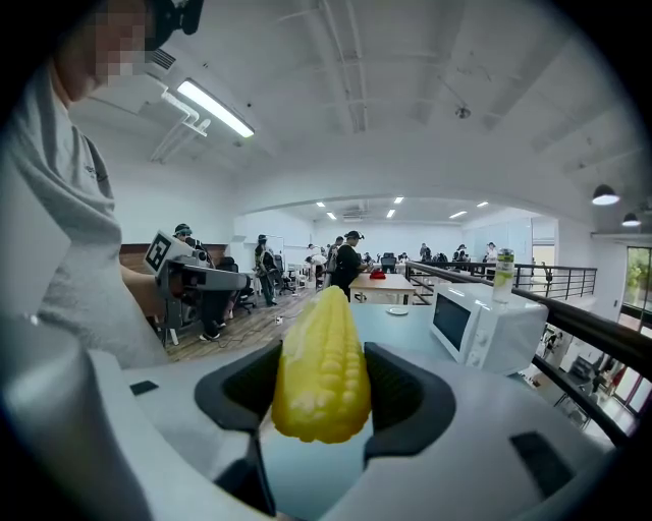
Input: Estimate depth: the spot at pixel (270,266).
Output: 313.8 cm
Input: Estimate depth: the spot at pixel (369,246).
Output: 612.5 cm
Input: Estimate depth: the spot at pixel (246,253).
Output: 352.6 cm
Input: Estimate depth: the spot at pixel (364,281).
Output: 215.9 cm
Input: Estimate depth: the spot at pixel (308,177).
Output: 261.0 cm
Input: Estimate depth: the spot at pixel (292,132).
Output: 228.6 cm
